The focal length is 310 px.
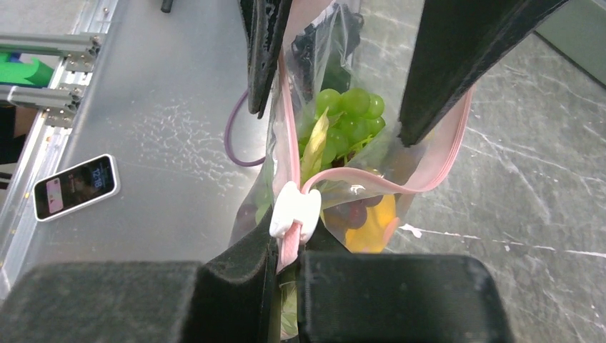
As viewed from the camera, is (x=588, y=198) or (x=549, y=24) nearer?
(x=588, y=198)

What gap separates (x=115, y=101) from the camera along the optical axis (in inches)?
22.94

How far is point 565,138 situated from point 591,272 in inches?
7.67

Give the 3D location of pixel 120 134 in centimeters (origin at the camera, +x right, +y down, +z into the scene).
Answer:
(-34.4, -6.5, 56.2)

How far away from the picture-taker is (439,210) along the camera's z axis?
46.5cm

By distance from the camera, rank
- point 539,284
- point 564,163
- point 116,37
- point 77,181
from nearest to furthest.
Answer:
point 539,284, point 564,163, point 77,181, point 116,37

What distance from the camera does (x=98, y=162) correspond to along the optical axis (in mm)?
539

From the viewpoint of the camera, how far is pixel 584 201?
0.445m

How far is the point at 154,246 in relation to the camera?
1.636 ft

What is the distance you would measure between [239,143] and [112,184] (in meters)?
0.228

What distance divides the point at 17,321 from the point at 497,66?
62.2 cm

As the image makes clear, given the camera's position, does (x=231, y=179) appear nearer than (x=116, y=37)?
Yes

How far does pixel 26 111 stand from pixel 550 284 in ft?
3.582

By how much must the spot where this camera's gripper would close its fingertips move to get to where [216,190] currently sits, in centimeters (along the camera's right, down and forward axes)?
(-14.5, 1.5, 36.0)

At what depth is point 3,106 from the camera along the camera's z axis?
0.636m

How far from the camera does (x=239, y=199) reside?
502mm

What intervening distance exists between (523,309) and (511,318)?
0.068 feet

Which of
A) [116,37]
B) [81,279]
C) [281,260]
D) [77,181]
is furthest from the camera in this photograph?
[116,37]

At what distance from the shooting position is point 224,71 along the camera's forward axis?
56.8cm

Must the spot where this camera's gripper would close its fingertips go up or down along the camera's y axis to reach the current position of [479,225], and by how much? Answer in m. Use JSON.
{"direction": "down", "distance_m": 0.063}

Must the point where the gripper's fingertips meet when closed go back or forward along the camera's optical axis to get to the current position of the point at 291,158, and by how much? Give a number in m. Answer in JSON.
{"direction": "back", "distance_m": 0.050}

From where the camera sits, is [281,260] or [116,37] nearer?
[281,260]

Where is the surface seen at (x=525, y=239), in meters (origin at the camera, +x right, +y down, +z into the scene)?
(0.311, 0.100, 0.440)

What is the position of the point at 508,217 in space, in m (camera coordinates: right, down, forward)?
(0.293, 0.070, 0.451)

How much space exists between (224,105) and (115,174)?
0.729 ft

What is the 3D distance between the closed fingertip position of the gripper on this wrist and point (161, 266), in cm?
11.6

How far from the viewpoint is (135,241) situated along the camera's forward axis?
0.504 meters
